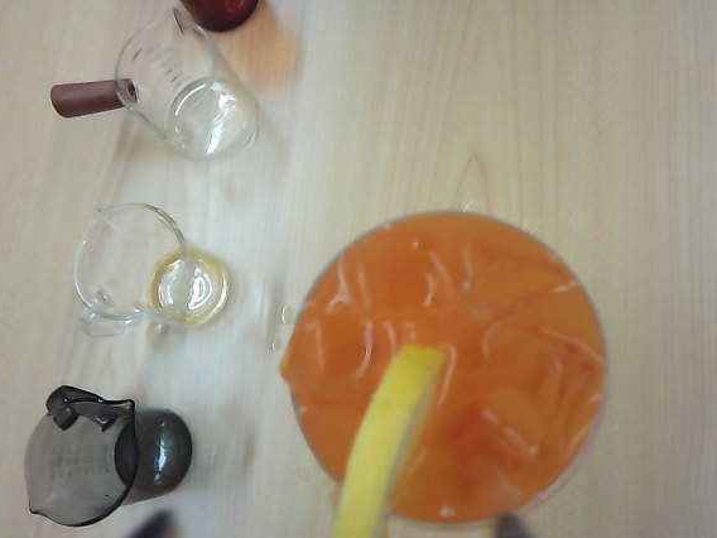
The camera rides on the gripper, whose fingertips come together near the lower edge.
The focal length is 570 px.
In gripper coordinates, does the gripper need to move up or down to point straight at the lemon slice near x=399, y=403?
You'd move up.

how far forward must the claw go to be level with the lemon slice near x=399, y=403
Around 0.8 cm to go.

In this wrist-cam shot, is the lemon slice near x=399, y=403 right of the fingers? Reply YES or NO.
YES

